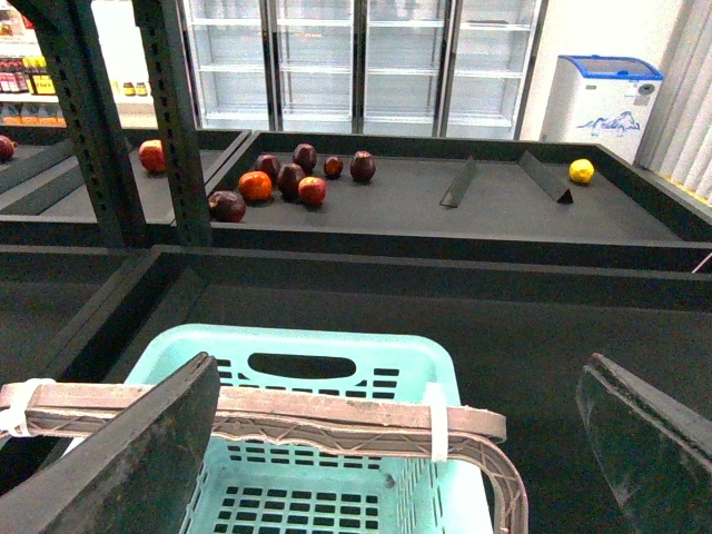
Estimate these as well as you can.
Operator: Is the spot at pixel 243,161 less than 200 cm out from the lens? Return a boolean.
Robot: true
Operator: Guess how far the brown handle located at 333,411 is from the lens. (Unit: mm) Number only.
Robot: 220
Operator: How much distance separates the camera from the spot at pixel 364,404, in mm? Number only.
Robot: 223
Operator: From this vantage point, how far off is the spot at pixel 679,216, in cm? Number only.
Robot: 109.5
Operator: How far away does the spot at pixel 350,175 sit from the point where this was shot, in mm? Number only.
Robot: 1433
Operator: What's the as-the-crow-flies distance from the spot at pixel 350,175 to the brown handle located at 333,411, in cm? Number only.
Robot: 127.1
